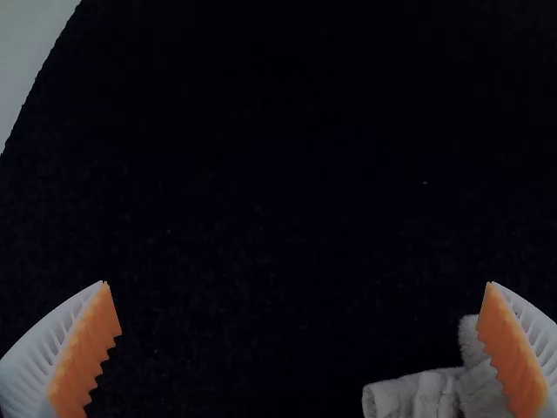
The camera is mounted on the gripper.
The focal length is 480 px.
Point 446,272 sits 288 millimeters from the camera.
The image puts point 110,359 at a depth of 236 millimeters.
Point 23,111 and point 542,65 differ in depth, and the closer of them is point 23,111.
